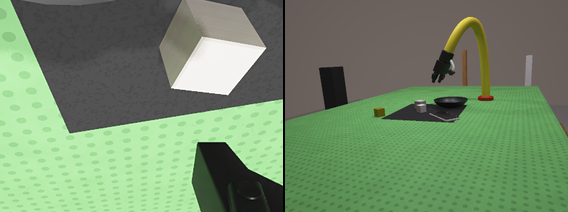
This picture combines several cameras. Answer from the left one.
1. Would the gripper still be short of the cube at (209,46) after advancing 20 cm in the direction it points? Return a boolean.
false
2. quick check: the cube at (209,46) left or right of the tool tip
Should be right.
